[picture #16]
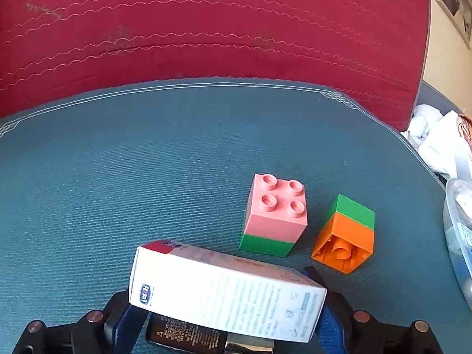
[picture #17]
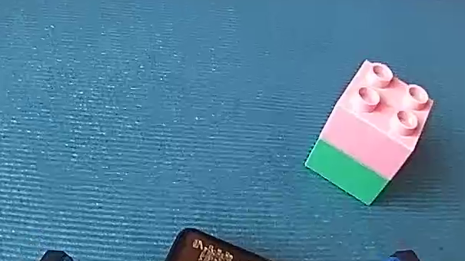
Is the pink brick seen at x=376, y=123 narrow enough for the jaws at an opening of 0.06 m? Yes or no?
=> yes
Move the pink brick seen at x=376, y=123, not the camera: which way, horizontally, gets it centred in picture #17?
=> left
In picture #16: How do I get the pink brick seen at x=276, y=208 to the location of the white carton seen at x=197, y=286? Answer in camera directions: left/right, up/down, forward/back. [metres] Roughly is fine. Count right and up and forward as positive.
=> [-0.04, -0.03, -0.04]
